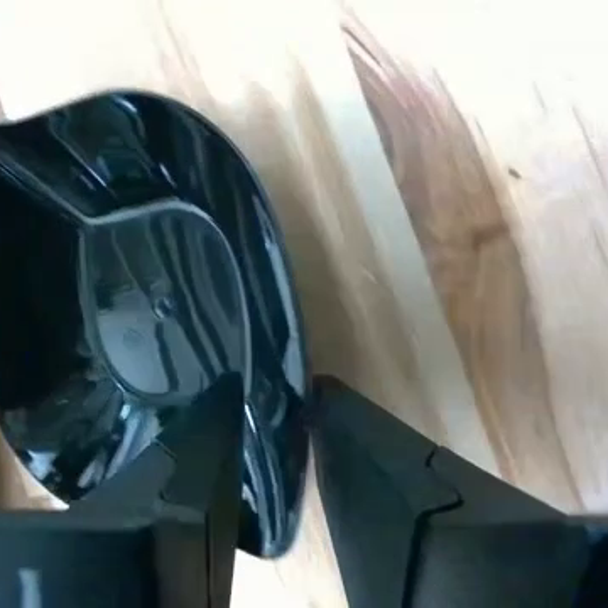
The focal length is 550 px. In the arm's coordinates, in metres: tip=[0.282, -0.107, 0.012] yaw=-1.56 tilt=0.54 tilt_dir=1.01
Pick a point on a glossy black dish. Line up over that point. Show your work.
Glossy black dish: at (124, 277)
Going straight down, the gripper lands at: (306, 391)
Offset right in the image ≈ -0.045 m
Offset up in the image ≈ 0.024 m
Image right, in the arm's axes = (cos(yaw), sin(yaw)) = (cos(-1.56), sin(-1.56)) = (0.011, -1.000)
Image up, in the arm's axes = (-sin(yaw), cos(yaw)) = (1.000, 0.011)
Move = offset right × image right + offset up × image up = -0.045 × (0.011, -1.000) + 0.024 × (1.000, 0.011) = (0.024, 0.045) m
Target = tip + move = (0.282, -0.107) + (0.024, 0.045) = (0.306, -0.062) m
Length of the move = √(0.024² + 0.045²) = 0.051 m
Already lined up (within 0.02 m)? 0.051 ≥ 0.02, so no
